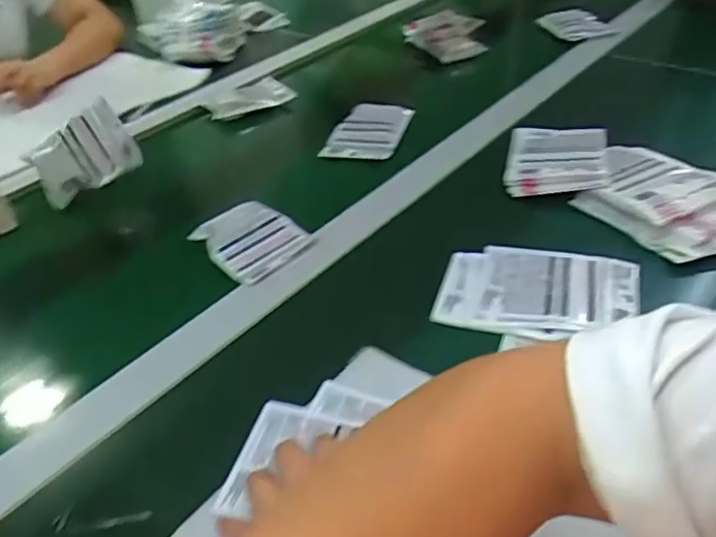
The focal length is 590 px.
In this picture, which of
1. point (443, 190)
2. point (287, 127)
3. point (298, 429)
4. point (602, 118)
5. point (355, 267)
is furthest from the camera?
point (602, 118)

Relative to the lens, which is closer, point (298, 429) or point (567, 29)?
point (298, 429)

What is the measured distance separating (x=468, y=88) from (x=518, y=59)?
0.335 ft

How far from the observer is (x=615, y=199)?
2.066 ft

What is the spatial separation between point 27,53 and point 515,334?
1.147m

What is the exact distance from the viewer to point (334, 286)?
612 millimetres

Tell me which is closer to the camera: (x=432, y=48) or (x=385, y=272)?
(x=385, y=272)

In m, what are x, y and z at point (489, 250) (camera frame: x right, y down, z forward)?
(0.131, -0.018, 0.601)

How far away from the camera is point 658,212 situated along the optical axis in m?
0.597

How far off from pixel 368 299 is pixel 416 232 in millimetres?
97

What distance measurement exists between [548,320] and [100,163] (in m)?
0.572

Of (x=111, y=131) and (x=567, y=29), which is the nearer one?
(x=111, y=131)

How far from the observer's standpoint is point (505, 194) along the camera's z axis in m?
0.679

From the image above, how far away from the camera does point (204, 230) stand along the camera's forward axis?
65.2cm

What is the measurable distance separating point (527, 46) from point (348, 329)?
0.791 meters

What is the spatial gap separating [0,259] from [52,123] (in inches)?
12.34

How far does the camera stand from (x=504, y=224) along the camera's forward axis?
0.654 m

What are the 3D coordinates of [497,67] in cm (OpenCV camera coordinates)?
(25.9, -37.4, 112.1)

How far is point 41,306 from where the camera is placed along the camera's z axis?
2.844 feet

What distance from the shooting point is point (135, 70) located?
1104mm

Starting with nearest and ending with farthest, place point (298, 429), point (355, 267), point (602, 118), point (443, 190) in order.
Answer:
point (298, 429)
point (355, 267)
point (443, 190)
point (602, 118)

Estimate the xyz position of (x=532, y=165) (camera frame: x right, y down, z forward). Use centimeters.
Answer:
(19.8, -11.7, 68.8)

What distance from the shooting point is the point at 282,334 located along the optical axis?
1.906 feet
